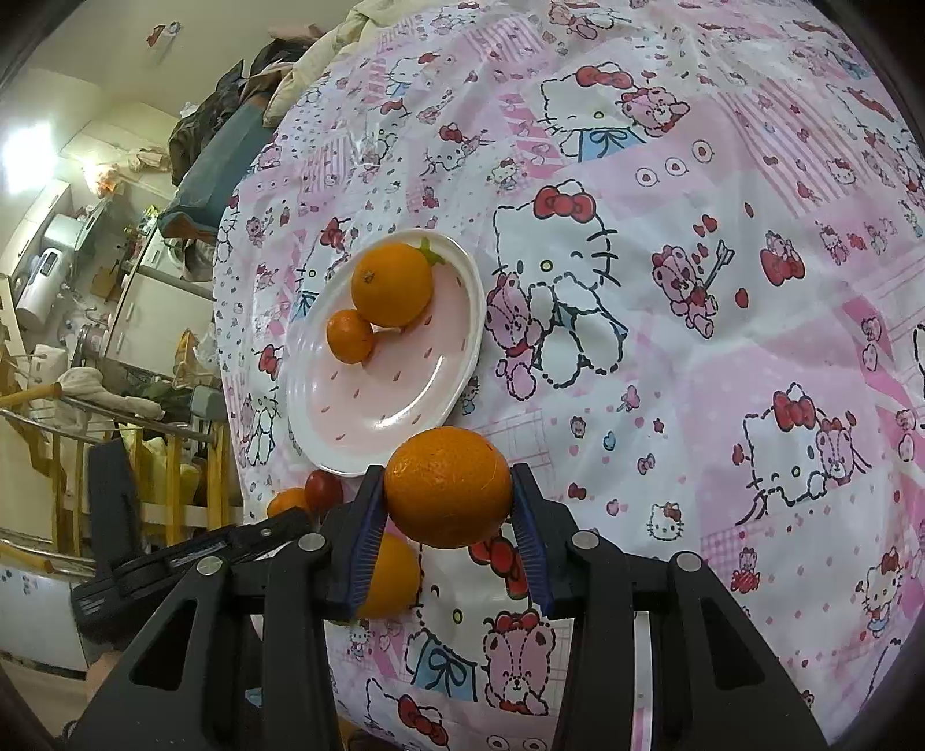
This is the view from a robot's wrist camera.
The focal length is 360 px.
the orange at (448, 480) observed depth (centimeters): 10
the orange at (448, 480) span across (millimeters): 38
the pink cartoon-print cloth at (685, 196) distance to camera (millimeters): 150
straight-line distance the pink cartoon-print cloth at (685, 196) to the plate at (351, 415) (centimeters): 28
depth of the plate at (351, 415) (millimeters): 280
